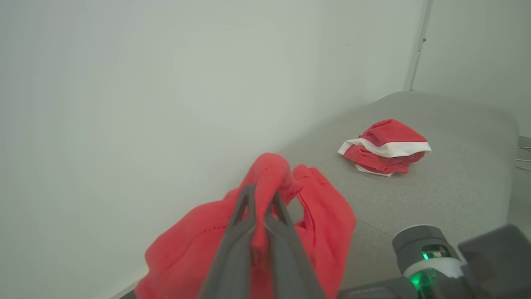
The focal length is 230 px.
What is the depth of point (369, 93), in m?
1.282
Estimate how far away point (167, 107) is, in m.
0.537
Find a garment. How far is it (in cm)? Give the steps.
Position in the image: (390, 146)
Edges: (367, 130), (407, 172)
Span in the image = √((407 − 367)² + (172 − 130)²) = 58 px
Physical span ≈ 13.0 cm
Depth = focal length × physical span ÷ span in the image = 230 × 13.0 ÷ 58 = 51.6 cm
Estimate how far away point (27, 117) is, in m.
0.369
